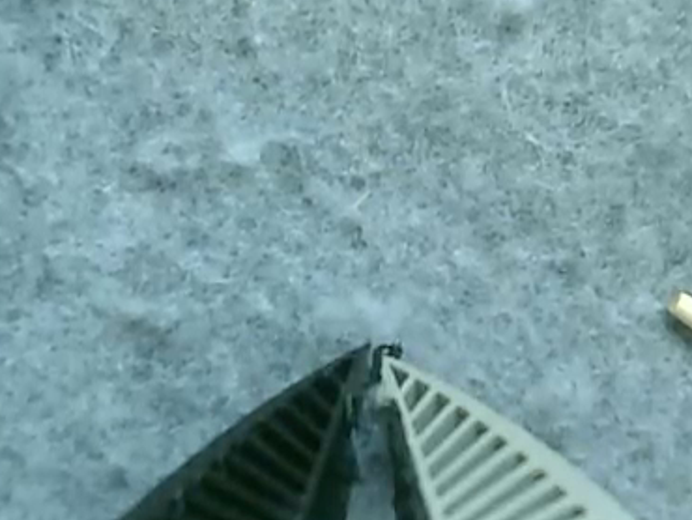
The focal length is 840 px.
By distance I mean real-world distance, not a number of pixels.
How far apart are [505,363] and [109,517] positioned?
6.7 centimetres

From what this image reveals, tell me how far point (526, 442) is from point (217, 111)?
2.87 inches

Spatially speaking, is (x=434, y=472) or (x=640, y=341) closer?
(x=434, y=472)

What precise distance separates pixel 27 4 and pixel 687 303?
4.62 inches

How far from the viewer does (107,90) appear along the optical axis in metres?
0.141

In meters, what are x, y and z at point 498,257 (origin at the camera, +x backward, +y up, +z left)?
(-0.135, 0.000, -0.025)

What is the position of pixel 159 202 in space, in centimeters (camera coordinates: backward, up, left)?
(-14.0, 0.9, 3.0)

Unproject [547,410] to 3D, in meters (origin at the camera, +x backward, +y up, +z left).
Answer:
(-0.133, -0.024, -0.032)

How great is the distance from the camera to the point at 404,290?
0.446 ft

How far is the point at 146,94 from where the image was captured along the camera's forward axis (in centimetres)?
14.1

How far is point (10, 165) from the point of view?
0.142 m

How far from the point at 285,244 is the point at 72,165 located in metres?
0.037

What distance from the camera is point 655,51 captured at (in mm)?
135

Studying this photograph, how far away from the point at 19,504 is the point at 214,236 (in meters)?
0.051

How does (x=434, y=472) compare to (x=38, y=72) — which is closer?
(x=434, y=472)

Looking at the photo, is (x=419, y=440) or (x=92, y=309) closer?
(x=419, y=440)

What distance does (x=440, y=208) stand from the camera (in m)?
0.136

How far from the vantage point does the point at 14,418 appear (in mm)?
139

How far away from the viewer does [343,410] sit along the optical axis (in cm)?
11.7

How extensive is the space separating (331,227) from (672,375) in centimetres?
6.0

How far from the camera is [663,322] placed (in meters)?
0.133
